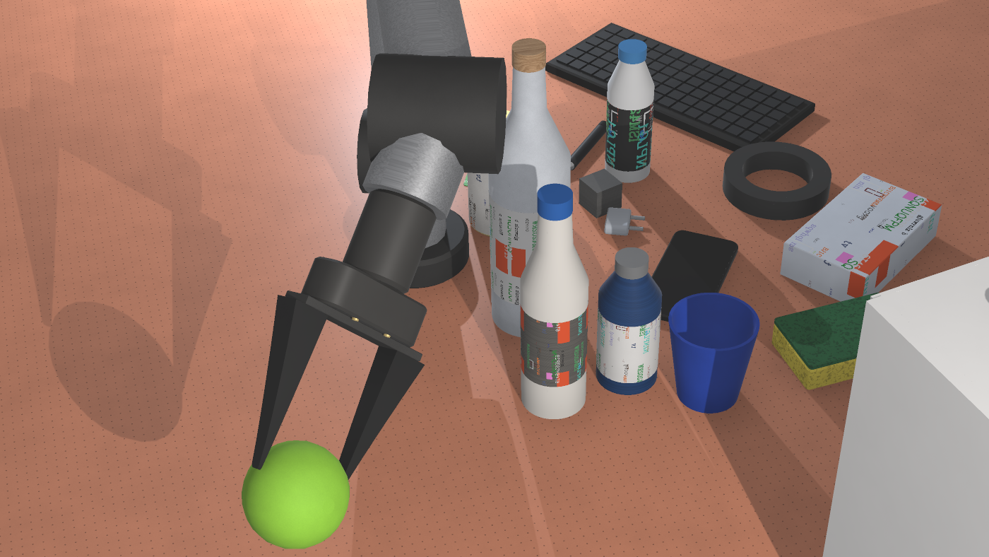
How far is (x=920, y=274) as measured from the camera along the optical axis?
156.5cm

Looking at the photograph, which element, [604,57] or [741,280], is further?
[604,57]

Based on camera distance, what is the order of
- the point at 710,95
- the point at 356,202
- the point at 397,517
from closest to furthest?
the point at 397,517, the point at 356,202, the point at 710,95

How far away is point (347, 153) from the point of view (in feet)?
5.761

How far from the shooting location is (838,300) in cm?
153.3

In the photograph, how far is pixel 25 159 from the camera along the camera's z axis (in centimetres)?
175.9

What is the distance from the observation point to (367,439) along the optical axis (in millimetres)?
1102

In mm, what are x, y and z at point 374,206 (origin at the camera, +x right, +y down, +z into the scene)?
(-85, -51, 1083)

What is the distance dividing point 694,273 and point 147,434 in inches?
22.08

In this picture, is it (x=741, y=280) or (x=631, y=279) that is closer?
(x=631, y=279)

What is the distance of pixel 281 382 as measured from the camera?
103.5 centimetres

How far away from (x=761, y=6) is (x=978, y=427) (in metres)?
1.153

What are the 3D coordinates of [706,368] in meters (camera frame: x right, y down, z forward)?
(0.188, 0.080, 1.368)

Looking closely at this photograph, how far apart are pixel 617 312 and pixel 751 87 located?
54.8 centimetres

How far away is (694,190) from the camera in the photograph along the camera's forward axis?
1687mm

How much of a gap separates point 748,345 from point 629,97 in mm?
380

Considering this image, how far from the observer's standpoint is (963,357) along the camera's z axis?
0.977 m

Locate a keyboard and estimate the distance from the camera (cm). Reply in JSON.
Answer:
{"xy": [689, 90], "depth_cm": 181.8}
